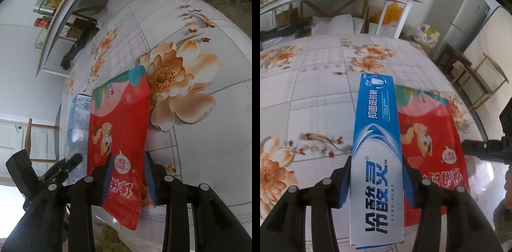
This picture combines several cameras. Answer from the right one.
The scene depth at the red bag at pixel (429, 139) is 17.9 centimeters.
The flowered tablecloth at pixel (297, 108) and the red bag at pixel (429, 139) are 20.8 centimeters apart.
From where the picture was taken, the flowered tablecloth at pixel (297, 108) is about 13.9 centimeters away.
Looking through the camera, the point at (373, 150) is about 11.1 centimeters away.
The depth of the point at (293, 193) is 5.3 centimeters.
